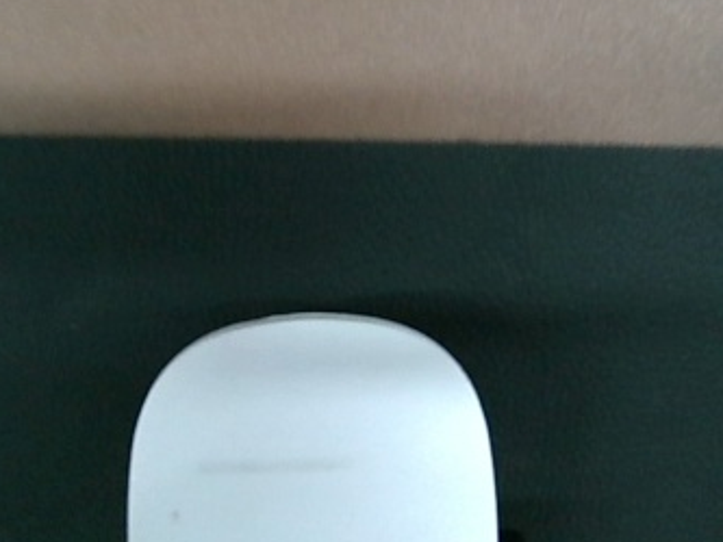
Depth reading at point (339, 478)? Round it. 14 centimetres
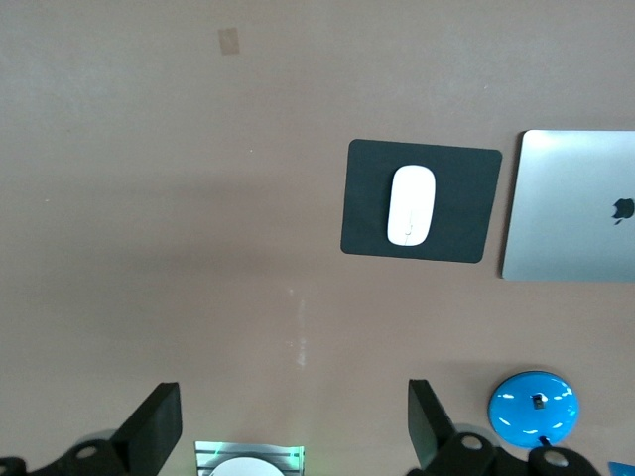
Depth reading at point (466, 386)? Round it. 63 centimetres
